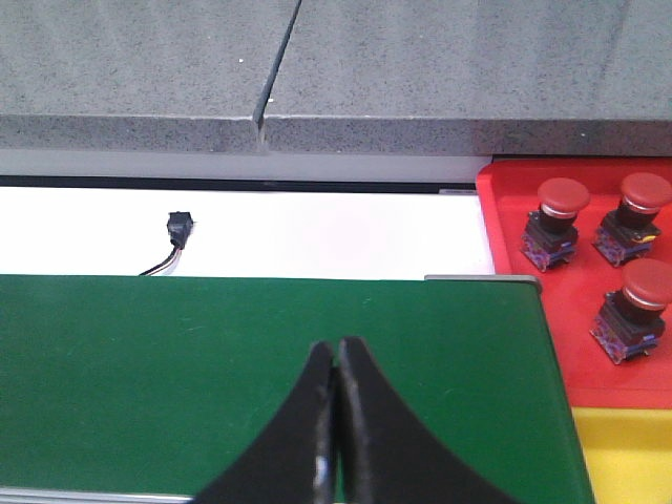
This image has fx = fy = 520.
After rotating the photo 90 degrees clockwise, is the red cap located at (645, 189) lower or higher than the connector located at (181, 223)?
1. higher
2. lower
2
To drag the red cap located at (645, 189) away from the connector located at (181, 223), should I pull it leftward in the picture?
1. yes
2. no
2
